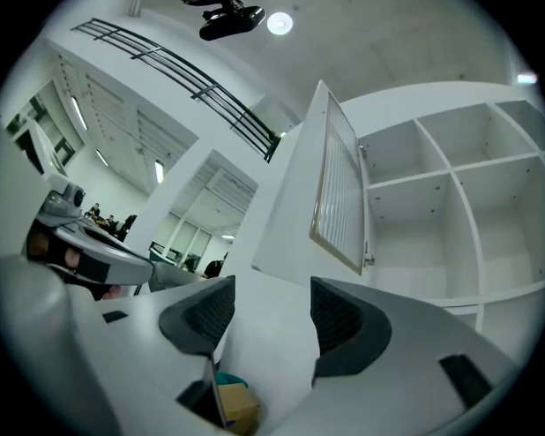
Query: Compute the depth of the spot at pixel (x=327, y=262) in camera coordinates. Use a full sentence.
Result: Along the camera's viewing axis, the spot at pixel (x=327, y=262) is 15.4 centimetres out.
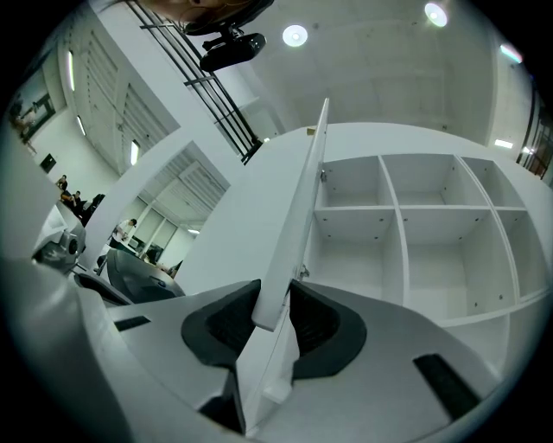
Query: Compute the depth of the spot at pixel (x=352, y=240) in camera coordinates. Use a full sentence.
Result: Along the camera's viewing axis, the spot at pixel (x=352, y=240) is 52.4 centimetres out.
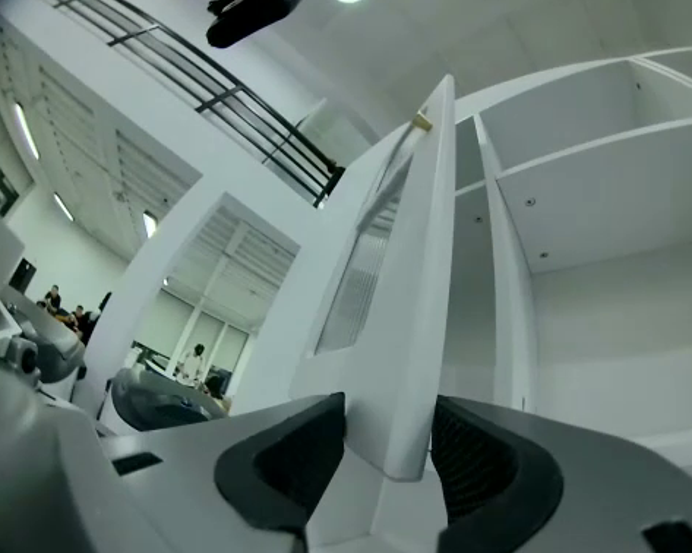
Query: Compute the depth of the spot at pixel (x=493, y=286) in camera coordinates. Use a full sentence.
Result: Along the camera's viewing axis, the spot at pixel (x=493, y=286) is 39.7 centimetres out.
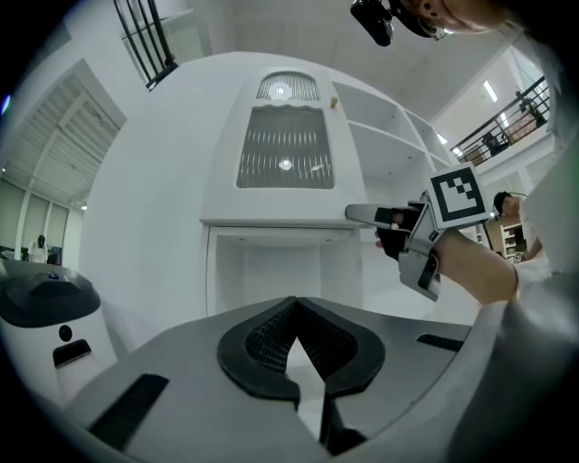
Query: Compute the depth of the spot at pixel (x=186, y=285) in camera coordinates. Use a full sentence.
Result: Along the camera's viewing axis, the spot at pixel (x=186, y=285) is 38.7 centimetres out.
